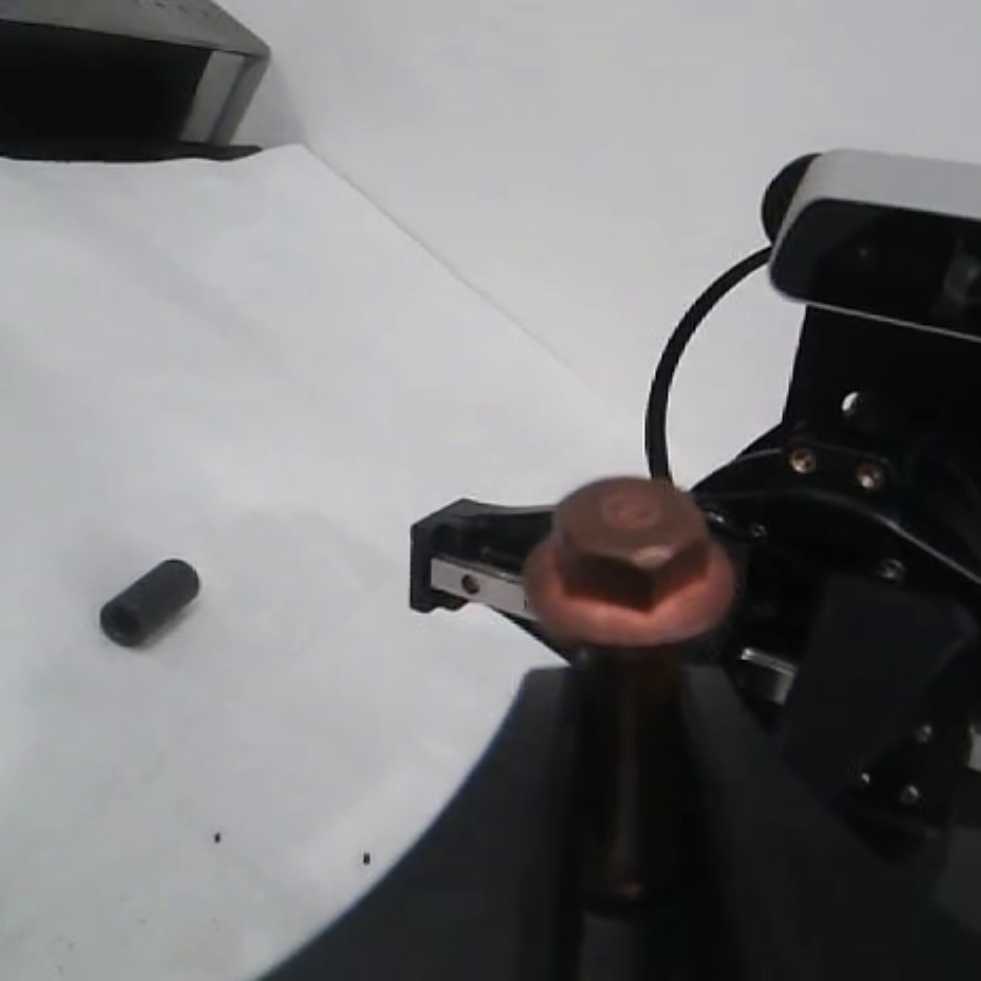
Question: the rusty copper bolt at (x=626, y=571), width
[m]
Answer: 0.019

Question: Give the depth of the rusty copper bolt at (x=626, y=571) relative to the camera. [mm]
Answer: 89

